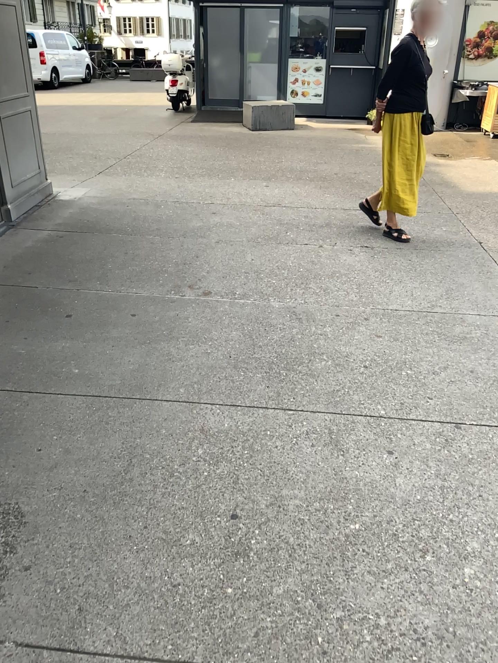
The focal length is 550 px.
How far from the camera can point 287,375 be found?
8.64 feet

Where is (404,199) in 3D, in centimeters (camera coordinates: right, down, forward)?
(121, -97, 427)

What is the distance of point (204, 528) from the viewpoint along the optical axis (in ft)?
5.85

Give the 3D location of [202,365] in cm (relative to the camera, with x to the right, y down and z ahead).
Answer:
(-22, 20, 271)

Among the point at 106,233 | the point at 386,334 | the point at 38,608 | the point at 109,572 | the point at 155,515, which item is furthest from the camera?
the point at 106,233

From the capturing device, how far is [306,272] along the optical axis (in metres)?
3.85

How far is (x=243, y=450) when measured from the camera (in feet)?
7.02

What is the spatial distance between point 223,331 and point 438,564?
1.68 metres

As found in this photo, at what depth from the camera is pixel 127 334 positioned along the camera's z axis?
2.99 metres

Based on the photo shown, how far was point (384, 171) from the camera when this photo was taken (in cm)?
427

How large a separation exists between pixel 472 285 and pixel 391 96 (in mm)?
1504

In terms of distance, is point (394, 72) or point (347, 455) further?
point (394, 72)

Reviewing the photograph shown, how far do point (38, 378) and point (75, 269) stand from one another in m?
1.40

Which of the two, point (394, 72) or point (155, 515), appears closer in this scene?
point (155, 515)

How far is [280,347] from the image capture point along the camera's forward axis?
2883 mm

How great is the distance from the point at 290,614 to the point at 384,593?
0.28 m

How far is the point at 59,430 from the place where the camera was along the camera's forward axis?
2.23 metres

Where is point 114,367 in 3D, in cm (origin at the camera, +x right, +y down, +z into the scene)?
(-65, 21, 267)

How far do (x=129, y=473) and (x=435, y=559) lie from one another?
1066 mm

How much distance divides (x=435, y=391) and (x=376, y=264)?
166cm

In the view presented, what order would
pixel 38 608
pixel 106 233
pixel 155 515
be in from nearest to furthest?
pixel 38 608 < pixel 155 515 < pixel 106 233

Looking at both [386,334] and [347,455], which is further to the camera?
[386,334]

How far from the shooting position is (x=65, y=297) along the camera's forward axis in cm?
341
